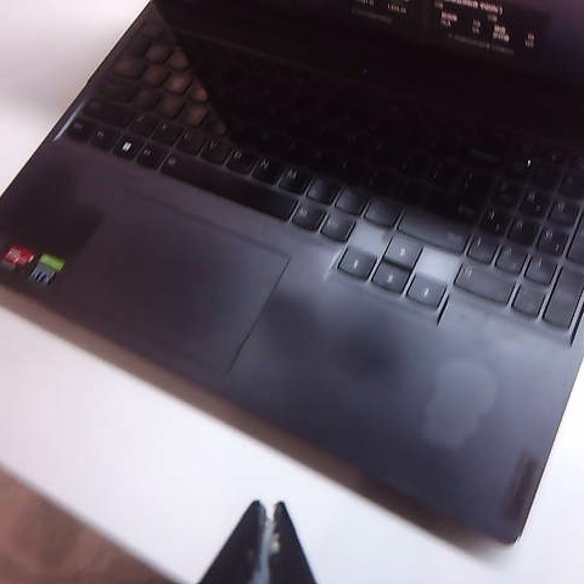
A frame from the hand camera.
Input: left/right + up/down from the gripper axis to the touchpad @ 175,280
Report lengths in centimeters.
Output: 8 cm left / 8 cm down
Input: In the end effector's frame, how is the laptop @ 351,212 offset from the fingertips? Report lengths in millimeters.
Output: 24 mm right / 47 mm down / 235 mm forward
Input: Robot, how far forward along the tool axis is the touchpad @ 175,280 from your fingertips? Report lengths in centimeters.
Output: ~21 cm
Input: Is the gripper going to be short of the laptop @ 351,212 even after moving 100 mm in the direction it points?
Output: yes
